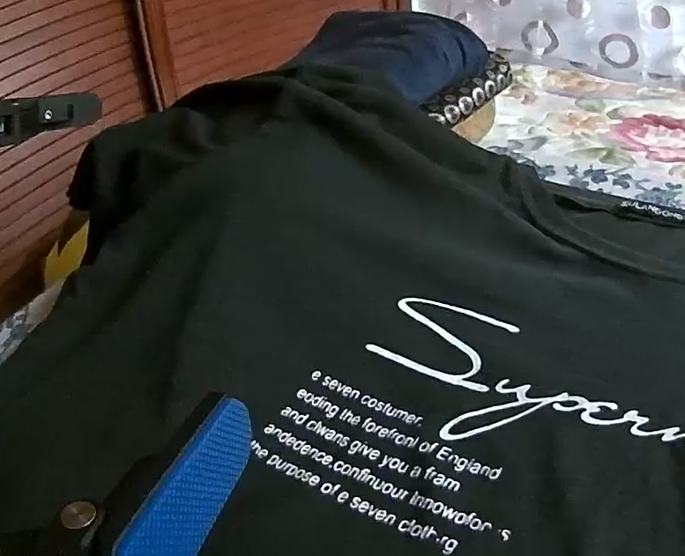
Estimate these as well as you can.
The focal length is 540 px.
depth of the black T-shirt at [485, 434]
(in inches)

7.8 inches

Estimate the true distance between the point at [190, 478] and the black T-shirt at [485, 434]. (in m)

0.135 metres

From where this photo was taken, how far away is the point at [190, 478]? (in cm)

9.5 centimetres

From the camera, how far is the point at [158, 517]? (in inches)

3.2 inches

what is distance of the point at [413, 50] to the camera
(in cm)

36.6 centimetres

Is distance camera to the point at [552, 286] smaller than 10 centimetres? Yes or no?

No

